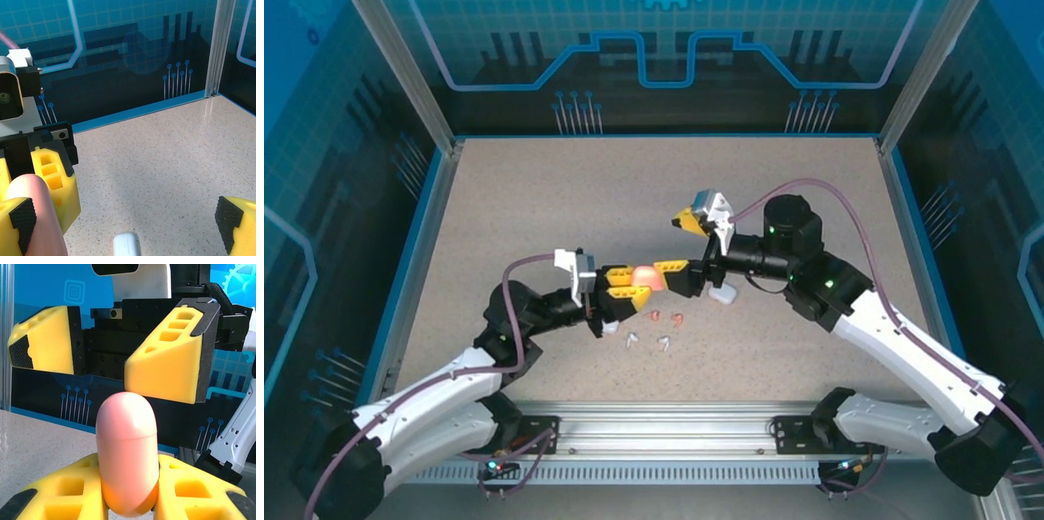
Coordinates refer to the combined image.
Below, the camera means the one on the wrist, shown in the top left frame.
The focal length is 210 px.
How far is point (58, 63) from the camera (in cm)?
64.8
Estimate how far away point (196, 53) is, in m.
0.78
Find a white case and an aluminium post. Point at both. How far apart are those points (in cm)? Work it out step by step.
White case: pixel (126, 245), depth: about 38.4 cm
Aluminium post: pixel (220, 48), depth: about 76.9 cm
Gap in the image plane: about 62.7 cm
Depth gap = 76.9 - 38.4 = 38.5 cm
Straight-line distance = sqrt(gap in the image plane^2 + depth gap^2) = sqrt(62.7^2 + 38.5^2) = 73.6 cm
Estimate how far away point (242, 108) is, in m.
0.74
